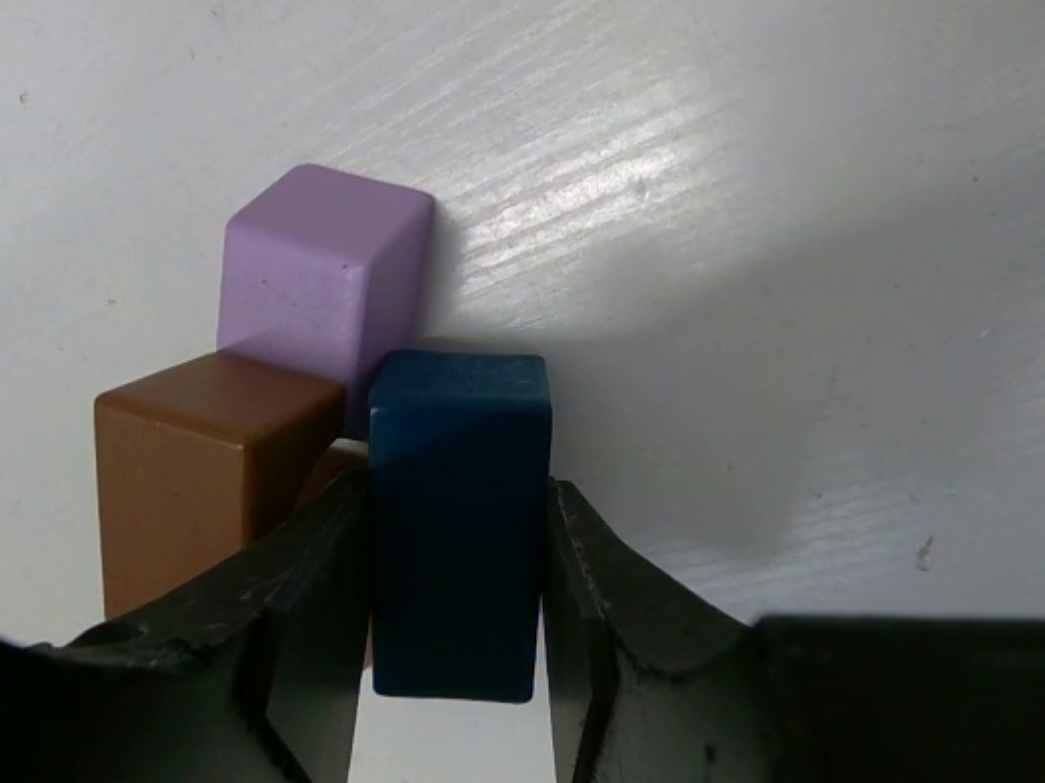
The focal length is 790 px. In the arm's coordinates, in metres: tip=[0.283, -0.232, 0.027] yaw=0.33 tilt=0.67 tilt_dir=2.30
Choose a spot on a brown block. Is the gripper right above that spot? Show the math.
Brown block: pixel (211, 447)
Going straight down, the gripper lands at: (456, 493)
Offset right in the image ≈ -0.025 m
Offset up in the image ≈ 0.018 m
Image right, in the arm's axes = (cos(yaw), sin(yaw)) = (cos(0.33), sin(0.33)) = (0.946, 0.324)
Image up, in the arm's axes = (-sin(yaw), cos(yaw)) = (-0.324, 0.946)
Move = offset right × image right + offset up × image up = -0.025 × (0.946, 0.324) + 0.018 × (-0.324, 0.946) = (-0.029, 0.009) m
Goal = tip + move = (0.283, -0.232) + (-0.029, 0.009) = (0.254, -0.223) m
Distance to move = √((-0.029)² + 0.009²) = 0.030 m
Lined up (within 0.02 m)? 0.030 ≥ 0.02, so no
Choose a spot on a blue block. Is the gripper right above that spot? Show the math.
Blue block: pixel (459, 423)
Going straight down, the gripper lands at: (456, 493)
Offset right in the image ≈ 0.006 m
Offset up in the image ≈ 0.019 m
Image right, in the arm's axes = (cos(yaw), sin(yaw)) = (cos(0.33), sin(0.33)) = (0.946, 0.324)
Image up, in the arm's axes = (-sin(yaw), cos(yaw)) = (-0.324, 0.946)
Move = offset right × image right + offset up × image up = 0.006 × (0.946, 0.324) + 0.019 × (-0.324, 0.946) = (0.000, 0.020) m
Goal = tip + move = (0.283, -0.232) + (0.000, 0.020) = (0.283, -0.212) m
Distance to move = √(0.000² + 0.020²) = 0.02000 m
Lined up (within 0.02 m)? 0.02000 ≥ 0.02, so no
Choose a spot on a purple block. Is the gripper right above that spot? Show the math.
Purple block: pixel (321, 263)
Going straight down, the gripper lands at: (456, 493)
Offset right in the image ≈ -0.021 m
Offset up in the image ≈ 0.043 m
Image right, in the arm's axes = (cos(yaw), sin(yaw)) = (cos(0.33), sin(0.33)) = (0.946, 0.324)
Image up, in the arm's axes = (-sin(yaw), cos(yaw)) = (-0.324, 0.946)
Move = offset right × image right + offset up × image up = -0.021 × (0.946, 0.324) + 0.043 × (-0.324, 0.946) = (-0.034, 0.034) m
Goal = tip + move = (0.283, -0.232) + (-0.034, 0.034) = (0.249, -0.198) m
Distance to move = √((-0.034)² + 0.034²) = 0.048 m
Lined up (within 0.02 m)? 0.048 ≥ 0.02, so no
